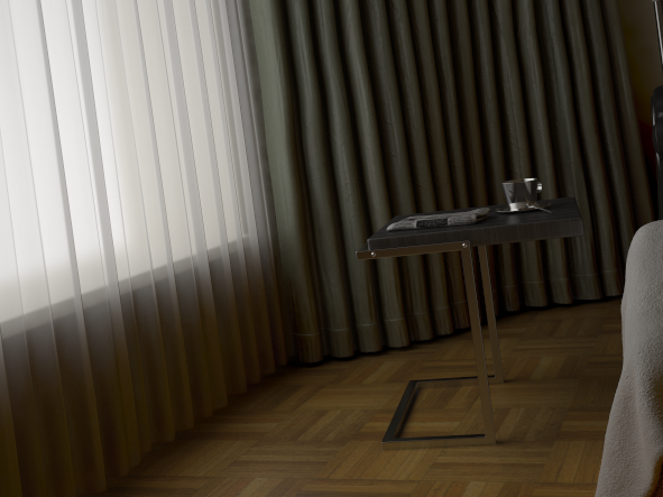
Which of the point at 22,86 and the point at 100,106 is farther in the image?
the point at 100,106

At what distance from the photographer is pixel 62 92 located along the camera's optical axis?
2342 mm

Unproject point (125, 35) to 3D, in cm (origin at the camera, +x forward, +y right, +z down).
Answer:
(263, -56, -58)

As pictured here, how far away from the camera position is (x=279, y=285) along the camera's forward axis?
3436 mm

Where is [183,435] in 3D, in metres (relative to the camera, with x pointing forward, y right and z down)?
(2.84, -0.42, 0.52)

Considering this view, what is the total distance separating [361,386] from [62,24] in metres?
1.45

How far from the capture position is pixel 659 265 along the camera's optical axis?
1.98 m

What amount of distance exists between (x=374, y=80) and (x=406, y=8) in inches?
11.2

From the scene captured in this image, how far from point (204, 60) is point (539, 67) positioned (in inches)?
54.3

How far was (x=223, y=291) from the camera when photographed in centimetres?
303

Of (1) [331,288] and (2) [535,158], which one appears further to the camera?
(2) [535,158]

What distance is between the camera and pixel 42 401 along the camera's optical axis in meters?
2.22

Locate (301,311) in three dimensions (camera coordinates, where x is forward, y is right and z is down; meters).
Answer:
(3.42, -0.10, 0.21)

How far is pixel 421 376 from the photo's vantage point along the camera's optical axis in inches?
124

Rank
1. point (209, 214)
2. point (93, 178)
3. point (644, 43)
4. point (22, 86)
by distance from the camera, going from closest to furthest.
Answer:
point (22, 86)
point (93, 178)
point (209, 214)
point (644, 43)

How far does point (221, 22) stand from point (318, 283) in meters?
0.97

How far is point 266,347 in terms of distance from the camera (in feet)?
10.7

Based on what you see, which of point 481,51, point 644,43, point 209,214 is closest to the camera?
point 209,214

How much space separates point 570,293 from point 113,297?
200 centimetres

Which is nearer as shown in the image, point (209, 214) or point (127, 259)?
point (127, 259)

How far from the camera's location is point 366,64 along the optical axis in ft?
11.1

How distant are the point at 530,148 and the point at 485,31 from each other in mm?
493

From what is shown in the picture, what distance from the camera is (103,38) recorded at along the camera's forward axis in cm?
254
